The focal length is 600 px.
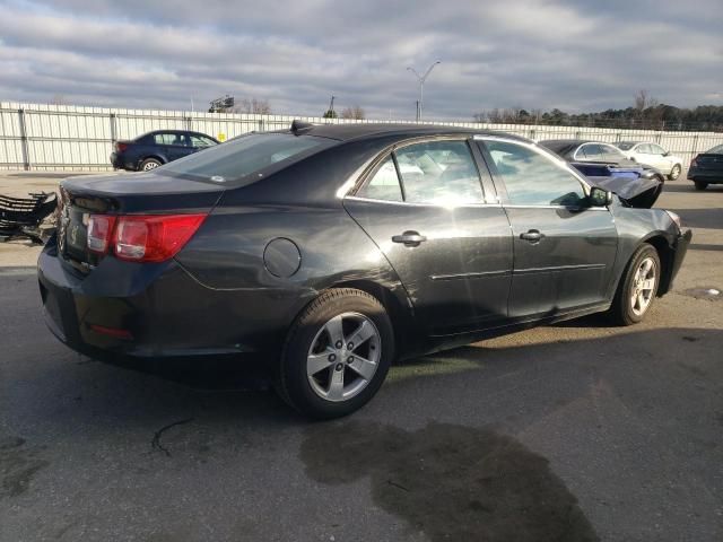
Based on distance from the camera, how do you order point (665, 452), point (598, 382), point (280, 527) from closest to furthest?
point (280, 527) → point (665, 452) → point (598, 382)

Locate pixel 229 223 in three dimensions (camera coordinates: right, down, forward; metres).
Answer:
(-0.62, -0.23, 2.84)

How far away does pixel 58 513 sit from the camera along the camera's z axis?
7.86 ft

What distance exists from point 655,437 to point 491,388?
0.93 m

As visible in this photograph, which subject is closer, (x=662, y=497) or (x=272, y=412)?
(x=662, y=497)

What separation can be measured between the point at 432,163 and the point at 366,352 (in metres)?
1.21

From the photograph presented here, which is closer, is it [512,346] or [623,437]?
[623,437]

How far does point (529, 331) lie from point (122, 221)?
129 inches

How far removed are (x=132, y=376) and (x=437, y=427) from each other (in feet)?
6.18

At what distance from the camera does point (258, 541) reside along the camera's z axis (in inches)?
89.3

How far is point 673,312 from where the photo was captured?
5461 mm

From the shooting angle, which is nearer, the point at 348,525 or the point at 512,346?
the point at 348,525

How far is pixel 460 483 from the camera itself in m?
2.70

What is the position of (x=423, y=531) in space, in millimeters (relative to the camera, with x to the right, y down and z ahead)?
(240, 1016, 2355)

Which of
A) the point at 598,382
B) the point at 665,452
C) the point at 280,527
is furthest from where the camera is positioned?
the point at 598,382

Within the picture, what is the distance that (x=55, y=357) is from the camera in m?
3.96

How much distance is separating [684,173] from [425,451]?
3473 centimetres

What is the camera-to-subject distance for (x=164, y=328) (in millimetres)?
2736

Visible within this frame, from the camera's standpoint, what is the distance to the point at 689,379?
3.93 metres

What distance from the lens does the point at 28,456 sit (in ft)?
9.18

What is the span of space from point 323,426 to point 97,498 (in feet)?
3.72

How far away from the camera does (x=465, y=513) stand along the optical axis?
2.49 metres

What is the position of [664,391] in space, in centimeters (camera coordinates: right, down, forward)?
(188, 75, 374)
